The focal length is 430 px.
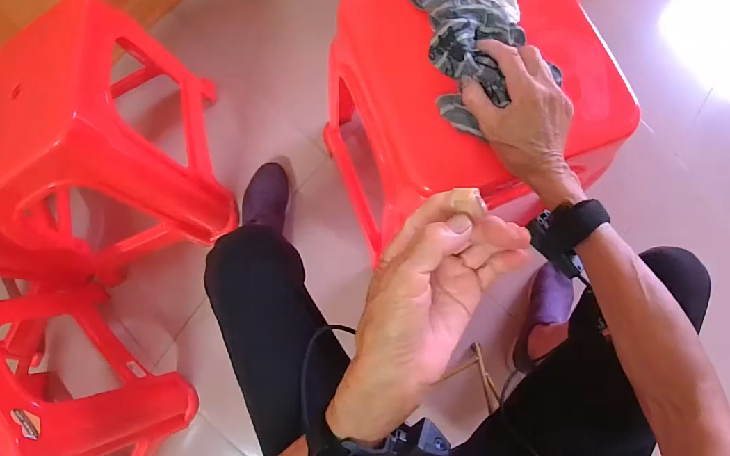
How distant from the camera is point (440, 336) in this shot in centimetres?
25.4

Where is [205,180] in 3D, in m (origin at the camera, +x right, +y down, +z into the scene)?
(-0.293, -0.086, 0.741)

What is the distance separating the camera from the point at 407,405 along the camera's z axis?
250 millimetres

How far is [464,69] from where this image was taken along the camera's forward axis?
35.2 centimetres

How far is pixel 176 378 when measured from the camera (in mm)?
741

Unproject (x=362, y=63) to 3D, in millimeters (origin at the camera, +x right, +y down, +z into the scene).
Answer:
(-8, -168, 420)

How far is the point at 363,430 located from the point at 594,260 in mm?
224

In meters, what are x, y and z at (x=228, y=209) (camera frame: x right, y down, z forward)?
(-0.266, -0.036, 0.797)

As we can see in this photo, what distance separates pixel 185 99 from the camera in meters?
0.748

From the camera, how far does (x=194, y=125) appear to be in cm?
74.2

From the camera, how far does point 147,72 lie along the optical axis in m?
0.695

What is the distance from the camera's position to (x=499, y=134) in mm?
348

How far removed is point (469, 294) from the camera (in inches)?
10.63
